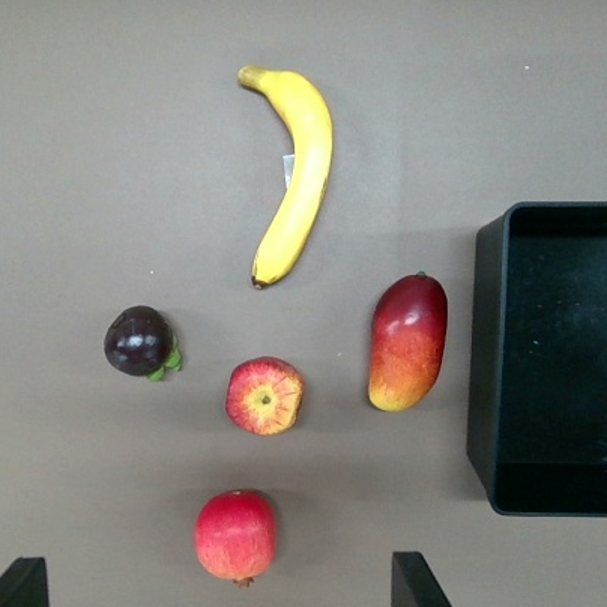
What's the depth to the box at [496, 356] (inches)? Answer: 16.6
Not the length, the width: how wide is the pomegranate at [238, 535] (inches)? Answer: 2.9
Please tell me the depth of the pomegranate at [238, 535] as seen from the camera. [inches] Answer: 19.9
